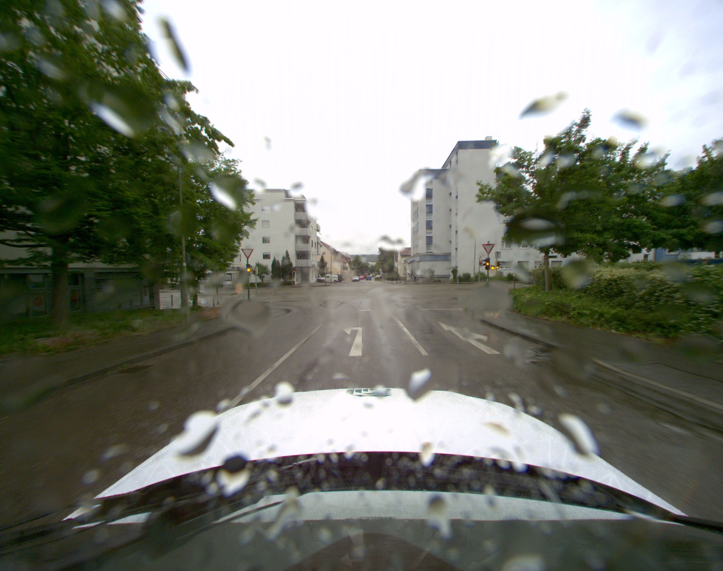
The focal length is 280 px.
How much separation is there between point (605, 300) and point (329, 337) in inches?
325

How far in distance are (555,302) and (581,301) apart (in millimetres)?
1077

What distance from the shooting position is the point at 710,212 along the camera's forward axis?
59.0ft

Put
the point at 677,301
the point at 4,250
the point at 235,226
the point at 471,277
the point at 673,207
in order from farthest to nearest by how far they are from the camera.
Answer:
1. the point at 471,277
2. the point at 673,207
3. the point at 235,226
4. the point at 4,250
5. the point at 677,301

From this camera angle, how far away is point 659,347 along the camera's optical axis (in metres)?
5.55

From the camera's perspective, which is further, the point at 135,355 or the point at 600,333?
the point at 600,333

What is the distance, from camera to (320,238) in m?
63.8

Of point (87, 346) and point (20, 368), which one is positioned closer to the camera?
point (20, 368)

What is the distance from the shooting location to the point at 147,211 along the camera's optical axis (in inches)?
315

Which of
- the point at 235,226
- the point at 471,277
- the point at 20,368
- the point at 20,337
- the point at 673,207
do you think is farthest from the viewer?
the point at 471,277

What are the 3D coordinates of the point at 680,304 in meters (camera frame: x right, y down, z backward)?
(6.73, 0.39, -5.75)

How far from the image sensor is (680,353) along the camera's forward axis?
16.6ft

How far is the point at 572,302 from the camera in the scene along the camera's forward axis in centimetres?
860

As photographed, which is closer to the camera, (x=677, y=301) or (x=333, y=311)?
(x=677, y=301)

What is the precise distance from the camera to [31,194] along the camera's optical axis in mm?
5899

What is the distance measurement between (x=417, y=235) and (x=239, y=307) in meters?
39.5

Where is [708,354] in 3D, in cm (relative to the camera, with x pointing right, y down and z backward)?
(623, 123, -489)

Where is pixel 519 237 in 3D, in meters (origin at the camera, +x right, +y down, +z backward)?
(8.49, -2.55, -14.71)

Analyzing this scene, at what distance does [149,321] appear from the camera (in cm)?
938

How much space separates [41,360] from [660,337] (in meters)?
13.0

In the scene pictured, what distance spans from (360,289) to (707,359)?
99.3 feet

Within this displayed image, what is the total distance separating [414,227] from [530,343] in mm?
52731

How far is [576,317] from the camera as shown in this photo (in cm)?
840
